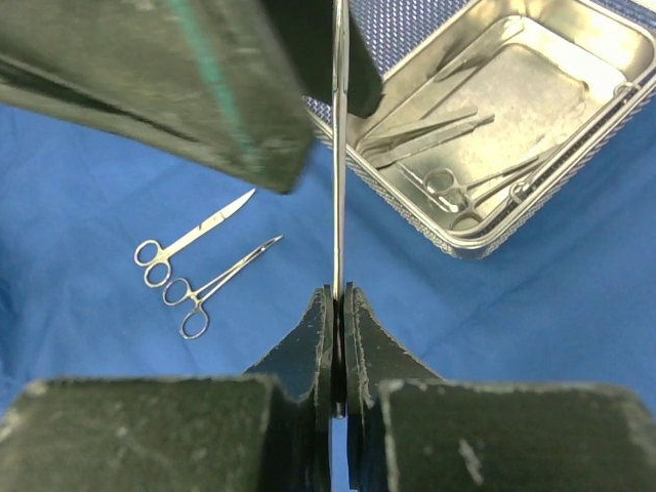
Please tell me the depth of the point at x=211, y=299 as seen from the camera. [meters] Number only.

0.409

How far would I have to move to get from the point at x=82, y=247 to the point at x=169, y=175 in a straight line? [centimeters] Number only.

11.4

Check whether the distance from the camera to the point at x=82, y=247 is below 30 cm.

No.

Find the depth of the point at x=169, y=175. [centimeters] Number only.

46.9

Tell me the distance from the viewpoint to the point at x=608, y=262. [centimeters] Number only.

33.5

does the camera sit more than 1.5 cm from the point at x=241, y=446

Yes.

